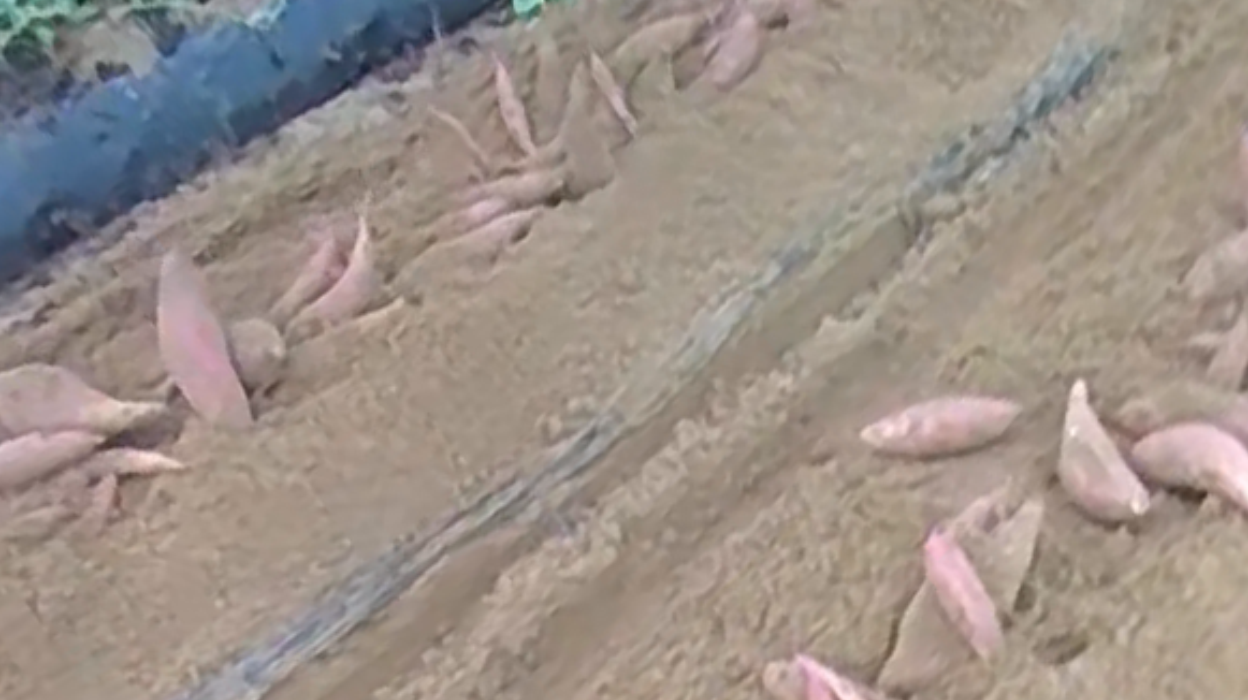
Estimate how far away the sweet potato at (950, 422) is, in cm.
175.8
